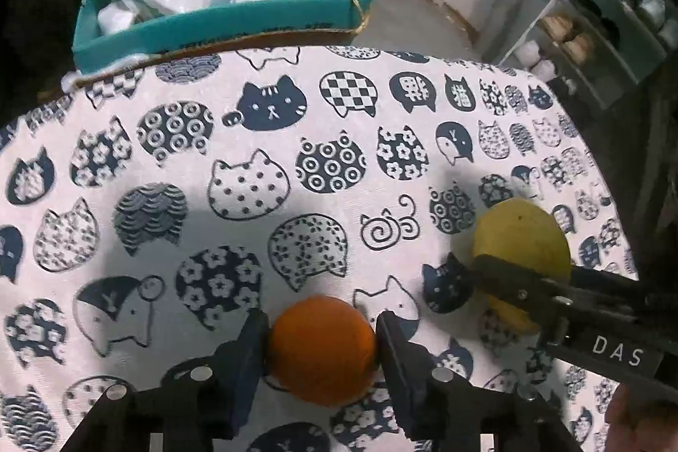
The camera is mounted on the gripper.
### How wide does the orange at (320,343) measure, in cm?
4.0 centimeters

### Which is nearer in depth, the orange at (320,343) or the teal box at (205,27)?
the orange

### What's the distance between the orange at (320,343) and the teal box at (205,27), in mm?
299 millimeters

